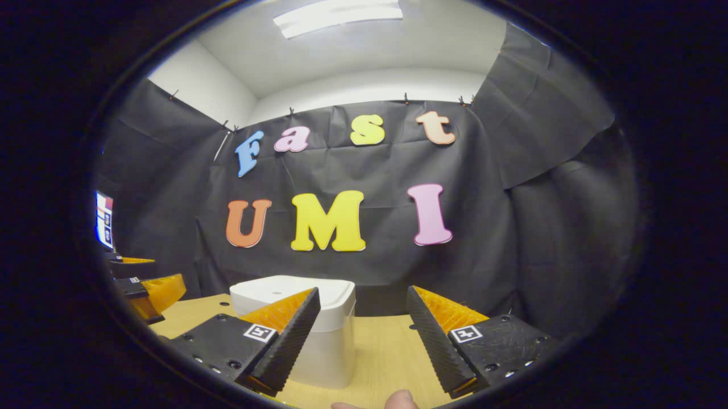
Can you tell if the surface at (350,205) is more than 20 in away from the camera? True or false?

True

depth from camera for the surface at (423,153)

0.835 m

